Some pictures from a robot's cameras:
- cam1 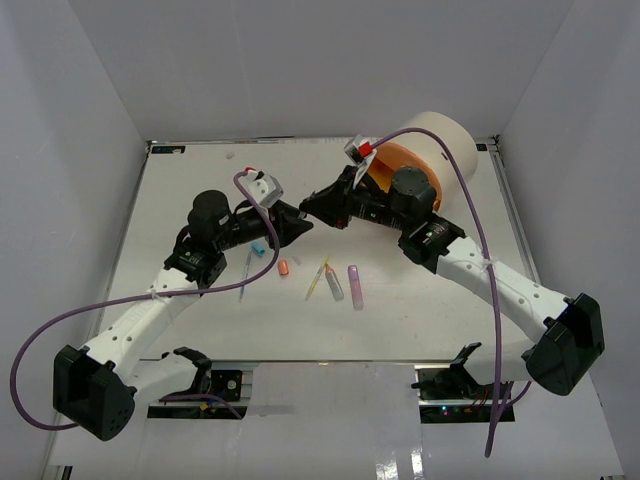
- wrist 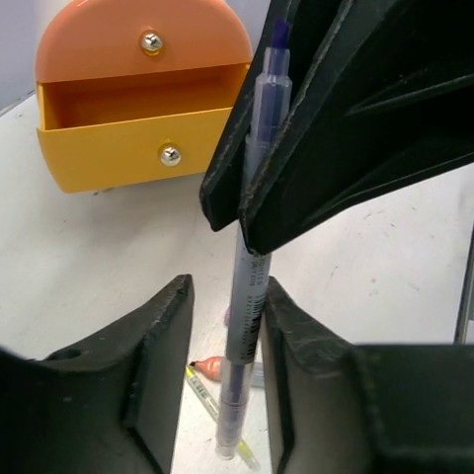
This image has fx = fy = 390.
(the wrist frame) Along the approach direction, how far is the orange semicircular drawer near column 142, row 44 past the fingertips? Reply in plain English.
Something like 28.5 centimetres.
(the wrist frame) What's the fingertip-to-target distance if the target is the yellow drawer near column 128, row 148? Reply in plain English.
26.1 centimetres from the fingertips.
